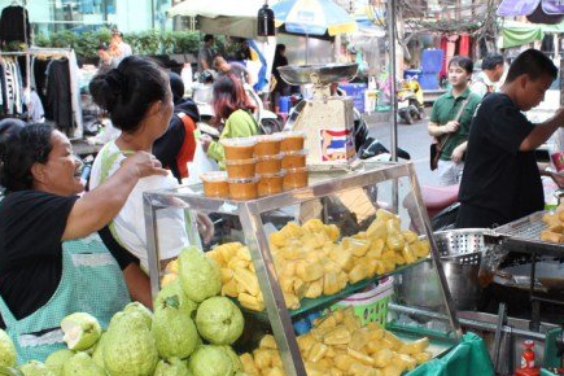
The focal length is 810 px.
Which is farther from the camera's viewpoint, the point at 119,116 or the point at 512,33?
the point at 512,33

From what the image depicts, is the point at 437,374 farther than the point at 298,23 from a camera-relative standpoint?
No

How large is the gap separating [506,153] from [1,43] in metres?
12.2

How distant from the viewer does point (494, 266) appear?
3.75 m

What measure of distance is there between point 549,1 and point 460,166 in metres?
1.92

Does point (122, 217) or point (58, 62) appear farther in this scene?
point (58, 62)

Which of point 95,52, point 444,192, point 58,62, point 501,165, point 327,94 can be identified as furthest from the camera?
point 95,52

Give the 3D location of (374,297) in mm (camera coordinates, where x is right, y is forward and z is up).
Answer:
(355, 3107, -423)

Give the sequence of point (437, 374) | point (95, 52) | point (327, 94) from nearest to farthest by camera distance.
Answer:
point (437, 374) → point (327, 94) → point (95, 52)

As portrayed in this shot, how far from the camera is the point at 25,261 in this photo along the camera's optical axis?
2948 millimetres

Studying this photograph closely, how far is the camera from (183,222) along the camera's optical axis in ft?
10.0

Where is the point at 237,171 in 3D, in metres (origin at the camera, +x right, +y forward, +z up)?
(-0.13, 2.55, 0.05)

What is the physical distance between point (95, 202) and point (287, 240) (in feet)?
2.16

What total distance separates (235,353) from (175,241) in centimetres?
61

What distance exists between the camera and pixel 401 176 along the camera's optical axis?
3.02 m

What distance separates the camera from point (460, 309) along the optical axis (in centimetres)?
361

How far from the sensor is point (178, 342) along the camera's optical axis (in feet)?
7.64

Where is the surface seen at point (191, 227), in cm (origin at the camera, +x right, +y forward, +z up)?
(-31, 289, -14)

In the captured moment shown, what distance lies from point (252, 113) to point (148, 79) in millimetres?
3945

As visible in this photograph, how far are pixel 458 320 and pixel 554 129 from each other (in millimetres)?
1547

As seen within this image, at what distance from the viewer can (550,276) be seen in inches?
147

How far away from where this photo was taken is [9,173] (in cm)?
318

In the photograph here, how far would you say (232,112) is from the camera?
696cm
